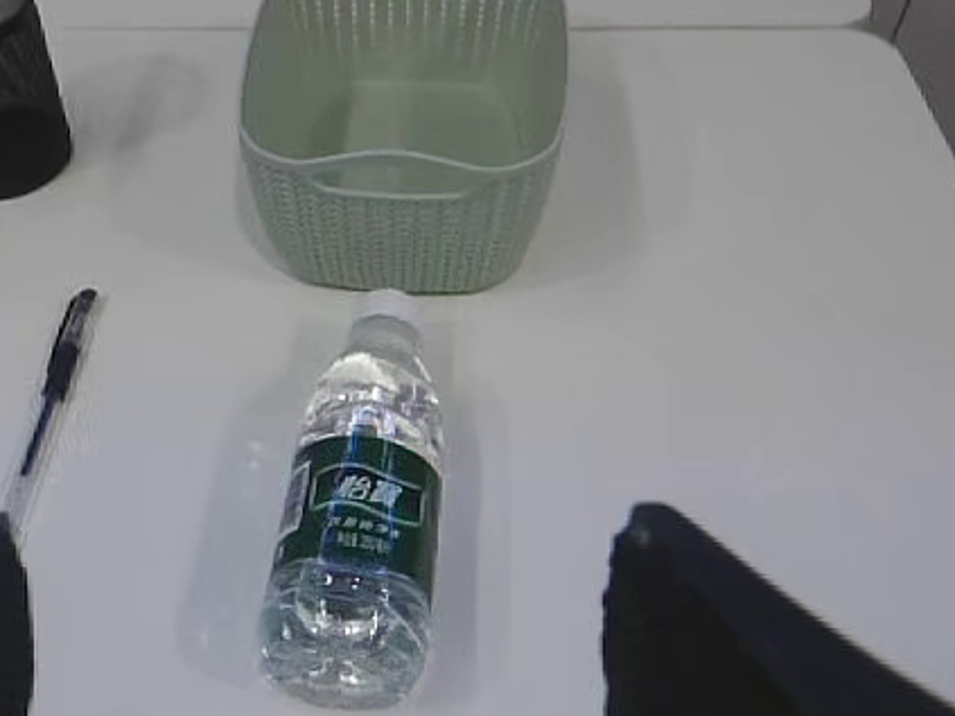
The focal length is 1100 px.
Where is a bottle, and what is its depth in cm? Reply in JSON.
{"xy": [348, 592], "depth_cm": 37.9}
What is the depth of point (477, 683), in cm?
41.0
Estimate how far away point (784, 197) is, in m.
0.583
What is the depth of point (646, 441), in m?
0.480
